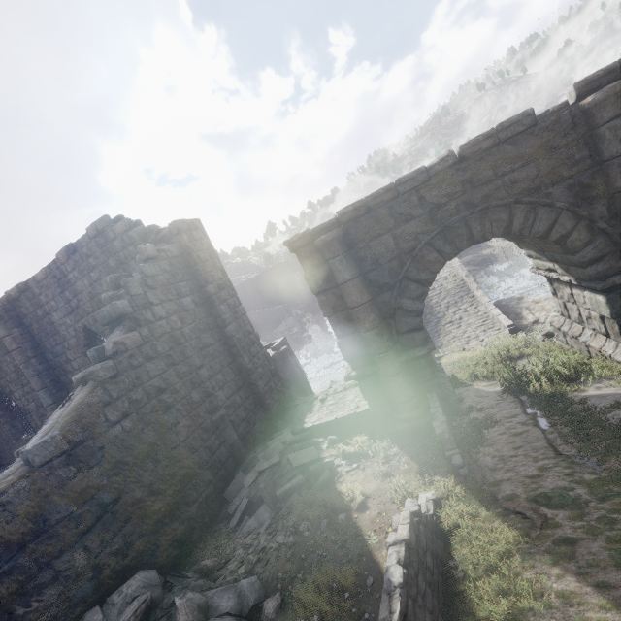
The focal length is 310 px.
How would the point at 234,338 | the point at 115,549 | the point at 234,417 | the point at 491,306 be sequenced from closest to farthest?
the point at 115,549 < the point at 234,417 < the point at 234,338 < the point at 491,306

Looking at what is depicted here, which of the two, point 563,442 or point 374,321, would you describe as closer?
point 563,442

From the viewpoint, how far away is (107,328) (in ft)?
39.1

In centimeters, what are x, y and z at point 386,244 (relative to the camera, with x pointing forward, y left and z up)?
(714, -175, 153)

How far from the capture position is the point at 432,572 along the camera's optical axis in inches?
144

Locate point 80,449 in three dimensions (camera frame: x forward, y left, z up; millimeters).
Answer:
(5637, 4184, -2528)

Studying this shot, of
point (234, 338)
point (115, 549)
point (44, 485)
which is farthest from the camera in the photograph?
point (234, 338)

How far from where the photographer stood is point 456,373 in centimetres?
996

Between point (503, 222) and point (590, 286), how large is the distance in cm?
224

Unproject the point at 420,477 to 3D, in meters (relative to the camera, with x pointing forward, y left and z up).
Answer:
(5.89, -2.09, -3.18)

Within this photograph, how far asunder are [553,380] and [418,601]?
5878 millimetres

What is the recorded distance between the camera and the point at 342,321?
781cm

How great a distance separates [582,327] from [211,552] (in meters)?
10.2

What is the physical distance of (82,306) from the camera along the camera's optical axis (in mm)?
12008

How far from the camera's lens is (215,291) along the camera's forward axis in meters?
10.0

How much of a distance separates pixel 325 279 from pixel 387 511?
4.92 meters

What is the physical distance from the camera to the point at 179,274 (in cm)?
938

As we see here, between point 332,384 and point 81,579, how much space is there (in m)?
14.0

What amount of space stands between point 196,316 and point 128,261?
375 centimetres

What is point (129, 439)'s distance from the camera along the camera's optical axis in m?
6.41

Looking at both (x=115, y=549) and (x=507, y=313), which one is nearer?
(x=115, y=549)

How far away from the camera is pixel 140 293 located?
792 cm

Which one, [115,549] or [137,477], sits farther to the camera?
[137,477]
